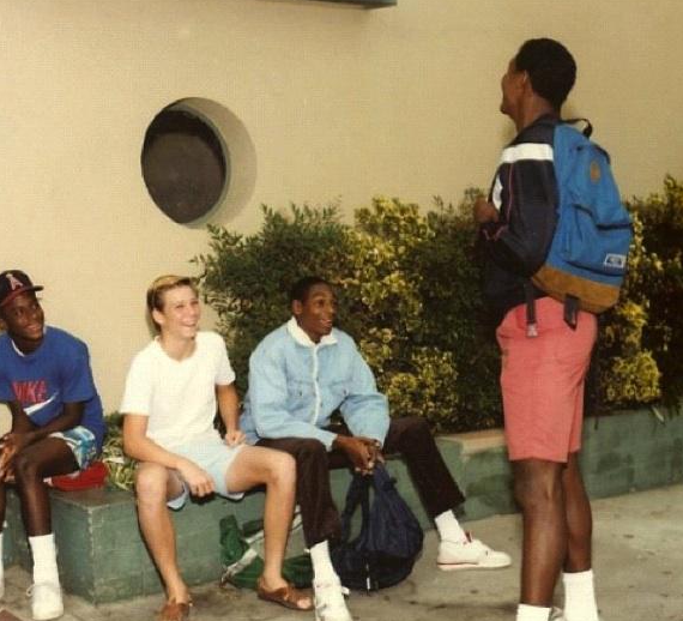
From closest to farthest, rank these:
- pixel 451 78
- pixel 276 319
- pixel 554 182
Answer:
pixel 554 182 < pixel 276 319 < pixel 451 78

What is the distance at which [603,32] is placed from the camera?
862 cm

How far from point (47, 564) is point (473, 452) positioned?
7.78 ft

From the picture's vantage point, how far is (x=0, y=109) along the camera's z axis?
6034mm

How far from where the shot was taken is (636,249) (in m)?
7.43

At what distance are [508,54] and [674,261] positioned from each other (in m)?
1.67

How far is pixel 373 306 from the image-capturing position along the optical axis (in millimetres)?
6633

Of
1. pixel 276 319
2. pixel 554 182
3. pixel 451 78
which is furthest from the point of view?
pixel 451 78

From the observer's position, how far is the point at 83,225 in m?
6.35

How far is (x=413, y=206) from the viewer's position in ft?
22.6

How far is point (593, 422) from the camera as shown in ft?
23.5

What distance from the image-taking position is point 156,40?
6.51 m

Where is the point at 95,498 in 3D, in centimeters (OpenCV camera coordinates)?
(-106, 80, 545)

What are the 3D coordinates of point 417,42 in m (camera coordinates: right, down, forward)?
(0.45, -1.60, 7.58)

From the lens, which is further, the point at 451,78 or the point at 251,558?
the point at 451,78

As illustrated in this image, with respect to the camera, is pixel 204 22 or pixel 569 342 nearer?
pixel 569 342

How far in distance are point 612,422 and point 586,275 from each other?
3196mm

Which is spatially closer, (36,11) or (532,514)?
(532,514)

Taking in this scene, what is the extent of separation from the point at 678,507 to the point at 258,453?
2.75 metres

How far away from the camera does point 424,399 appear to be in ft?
22.0

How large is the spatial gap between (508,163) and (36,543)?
8.34 ft

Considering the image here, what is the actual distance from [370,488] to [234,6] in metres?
2.79

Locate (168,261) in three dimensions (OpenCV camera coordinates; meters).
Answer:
(-0.91, -0.25, 6.64)
